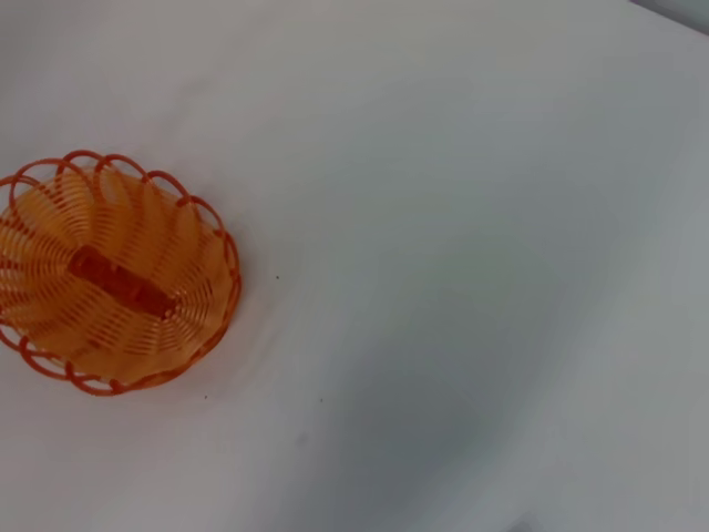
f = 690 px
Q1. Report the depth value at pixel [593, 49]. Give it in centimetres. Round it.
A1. I'd estimate 47 cm.

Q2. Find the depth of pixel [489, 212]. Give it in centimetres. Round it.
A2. Maybe 44 cm.

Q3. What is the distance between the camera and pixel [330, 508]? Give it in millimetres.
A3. It's roughly 390 mm from the lens.

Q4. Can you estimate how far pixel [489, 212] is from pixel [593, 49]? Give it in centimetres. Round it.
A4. roughly 14 cm

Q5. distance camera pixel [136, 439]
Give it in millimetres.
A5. The camera is 404 mm from pixel [136, 439].

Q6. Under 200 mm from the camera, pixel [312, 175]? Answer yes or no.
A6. no

